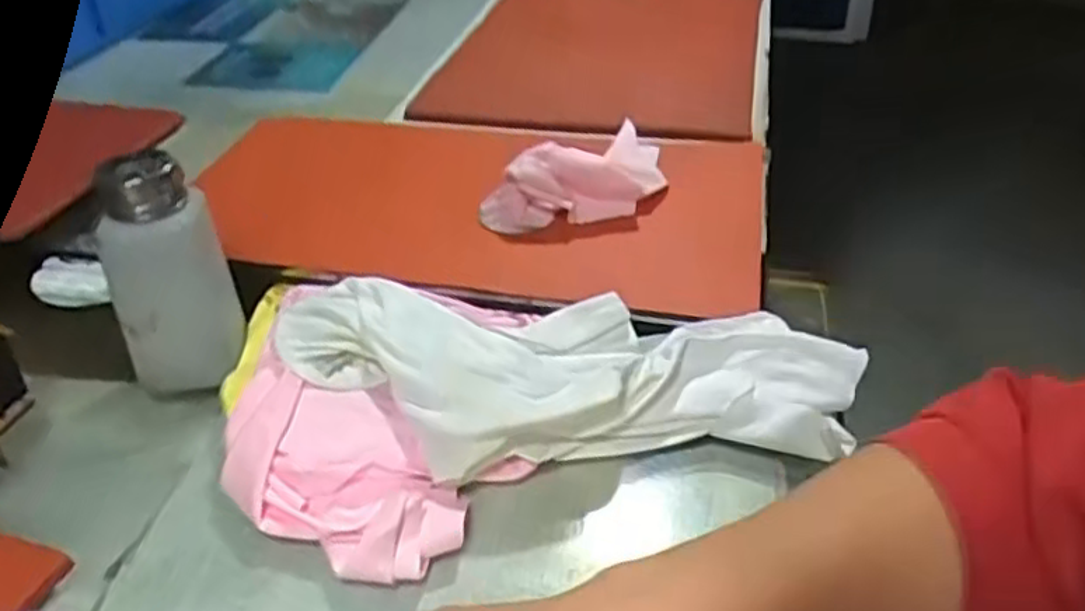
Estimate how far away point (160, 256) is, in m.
0.42
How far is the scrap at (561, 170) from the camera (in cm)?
54.2
